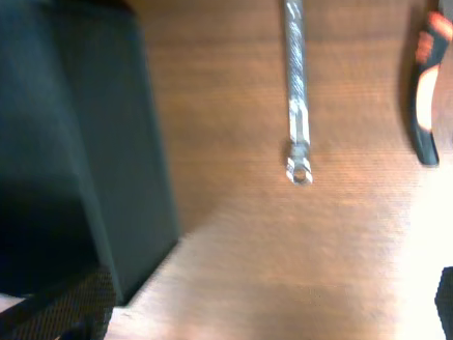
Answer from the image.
Where's the wrench relative to the claw, left or right?
=> right
